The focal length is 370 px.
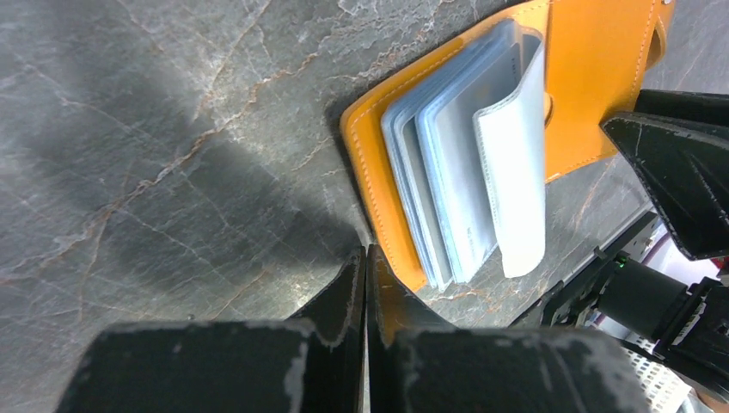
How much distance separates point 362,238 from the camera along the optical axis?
0.150 m

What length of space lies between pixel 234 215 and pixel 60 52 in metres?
0.055

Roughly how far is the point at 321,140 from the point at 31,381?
10.2cm

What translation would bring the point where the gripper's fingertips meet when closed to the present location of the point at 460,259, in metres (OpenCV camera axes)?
(0.040, 0.003, 0.007)

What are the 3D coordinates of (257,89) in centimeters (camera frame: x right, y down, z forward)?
(-3.1, -3.2, 10.0)

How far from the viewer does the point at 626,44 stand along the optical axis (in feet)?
0.558

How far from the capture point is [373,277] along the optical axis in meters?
0.106

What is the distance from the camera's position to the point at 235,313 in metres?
0.127

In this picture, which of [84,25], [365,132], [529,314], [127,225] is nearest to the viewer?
[84,25]

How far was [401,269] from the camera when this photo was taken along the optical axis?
162 mm

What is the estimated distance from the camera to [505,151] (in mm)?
118

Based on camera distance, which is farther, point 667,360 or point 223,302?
point 667,360

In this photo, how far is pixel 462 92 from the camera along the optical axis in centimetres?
12.0

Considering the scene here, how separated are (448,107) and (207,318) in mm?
104

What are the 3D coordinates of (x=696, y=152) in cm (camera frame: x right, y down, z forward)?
(14.6, -2.5, 16.5)

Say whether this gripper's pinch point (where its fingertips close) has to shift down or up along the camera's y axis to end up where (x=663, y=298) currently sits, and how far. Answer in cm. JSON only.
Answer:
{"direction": "down", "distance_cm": 6.2}

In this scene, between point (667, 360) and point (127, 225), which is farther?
point (667, 360)

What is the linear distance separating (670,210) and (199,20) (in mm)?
219

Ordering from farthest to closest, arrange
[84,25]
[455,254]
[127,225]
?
[455,254], [127,225], [84,25]

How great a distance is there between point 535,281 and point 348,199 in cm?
21.1

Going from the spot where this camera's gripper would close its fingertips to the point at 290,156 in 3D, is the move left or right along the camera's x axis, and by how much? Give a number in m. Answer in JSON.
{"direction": "left", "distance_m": 0.023}

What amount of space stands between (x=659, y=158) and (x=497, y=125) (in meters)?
0.121

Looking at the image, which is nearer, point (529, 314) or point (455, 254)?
point (455, 254)

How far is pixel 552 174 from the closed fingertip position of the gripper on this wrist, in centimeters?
11.8

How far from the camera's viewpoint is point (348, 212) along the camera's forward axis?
139mm

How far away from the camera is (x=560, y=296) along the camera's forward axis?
0.331 metres

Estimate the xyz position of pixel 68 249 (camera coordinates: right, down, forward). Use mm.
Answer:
(-73, 10, 89)
